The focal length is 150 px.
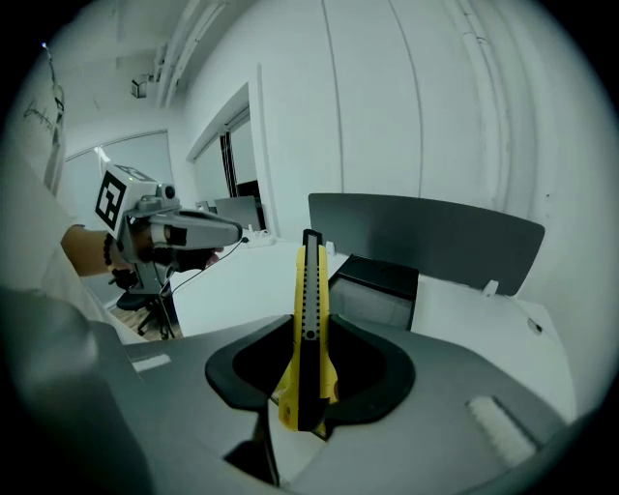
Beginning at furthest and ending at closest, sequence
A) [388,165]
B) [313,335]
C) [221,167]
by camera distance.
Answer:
[221,167] → [388,165] → [313,335]

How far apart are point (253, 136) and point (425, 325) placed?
3.811ft

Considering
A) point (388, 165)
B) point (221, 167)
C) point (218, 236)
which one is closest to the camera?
point (218, 236)

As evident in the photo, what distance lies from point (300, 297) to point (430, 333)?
0.36 metres

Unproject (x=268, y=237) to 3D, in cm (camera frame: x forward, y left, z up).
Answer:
(78.1, 23.1, 4.2)

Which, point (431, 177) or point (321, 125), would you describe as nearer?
point (431, 177)

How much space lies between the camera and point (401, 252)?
0.44 m

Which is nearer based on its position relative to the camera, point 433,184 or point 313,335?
point 313,335

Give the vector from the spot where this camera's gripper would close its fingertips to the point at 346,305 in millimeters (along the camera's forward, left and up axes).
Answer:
(191, -85, -79)

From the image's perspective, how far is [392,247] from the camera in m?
0.45

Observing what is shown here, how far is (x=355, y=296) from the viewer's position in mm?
319

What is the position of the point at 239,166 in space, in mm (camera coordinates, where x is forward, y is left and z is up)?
(1274, 710, 781)

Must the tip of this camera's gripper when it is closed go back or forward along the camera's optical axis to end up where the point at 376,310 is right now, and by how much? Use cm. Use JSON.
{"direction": "forward", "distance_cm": 16.9}

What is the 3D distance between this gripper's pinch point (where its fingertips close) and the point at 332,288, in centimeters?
25.7

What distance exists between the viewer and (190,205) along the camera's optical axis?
2.13 metres

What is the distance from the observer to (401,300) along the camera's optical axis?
11.24 inches

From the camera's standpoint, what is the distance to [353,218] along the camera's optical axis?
49.5cm

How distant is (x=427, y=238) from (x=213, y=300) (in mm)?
695

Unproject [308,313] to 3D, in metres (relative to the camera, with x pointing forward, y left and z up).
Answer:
(0.107, 0.002, -0.053)

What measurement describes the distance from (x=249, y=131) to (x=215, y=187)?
102.1 centimetres

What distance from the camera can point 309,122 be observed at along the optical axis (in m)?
0.55

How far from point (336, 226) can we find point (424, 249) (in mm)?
316

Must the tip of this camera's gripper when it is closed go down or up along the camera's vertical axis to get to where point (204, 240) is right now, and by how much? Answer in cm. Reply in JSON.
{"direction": "up", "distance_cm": 5.8}

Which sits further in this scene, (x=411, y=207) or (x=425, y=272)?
(x=425, y=272)

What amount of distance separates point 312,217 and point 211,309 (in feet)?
1.64

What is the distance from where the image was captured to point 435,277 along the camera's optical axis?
39.2 centimetres

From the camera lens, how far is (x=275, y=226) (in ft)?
3.10
